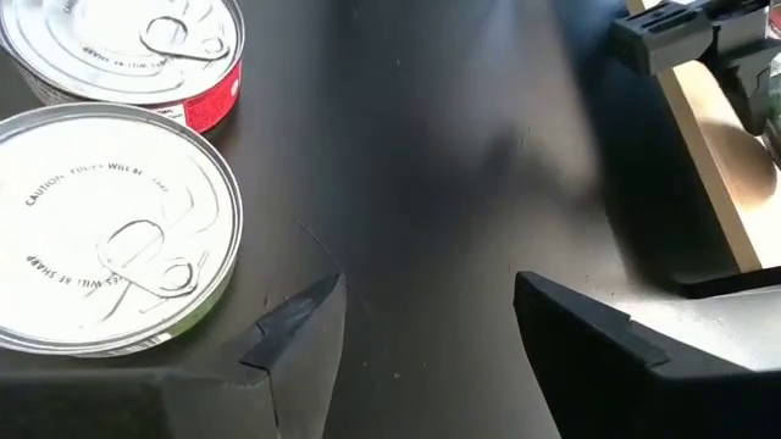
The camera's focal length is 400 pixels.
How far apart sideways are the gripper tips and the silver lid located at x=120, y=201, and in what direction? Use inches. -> left by 4.1 inches
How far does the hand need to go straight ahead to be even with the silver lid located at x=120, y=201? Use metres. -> approximately 0.030 metres
